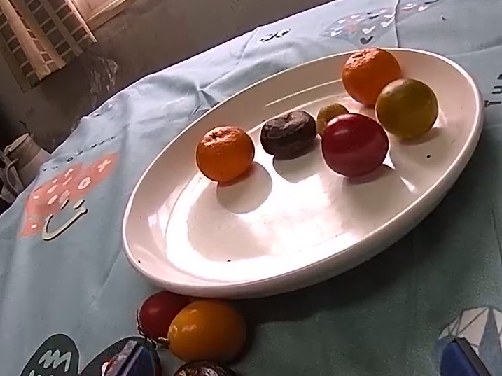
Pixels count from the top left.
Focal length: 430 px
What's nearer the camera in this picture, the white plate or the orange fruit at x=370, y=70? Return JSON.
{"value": "white plate"}
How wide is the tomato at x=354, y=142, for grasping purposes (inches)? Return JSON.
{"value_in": 1.5}
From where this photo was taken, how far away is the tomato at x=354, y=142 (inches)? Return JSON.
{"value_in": 9.5}
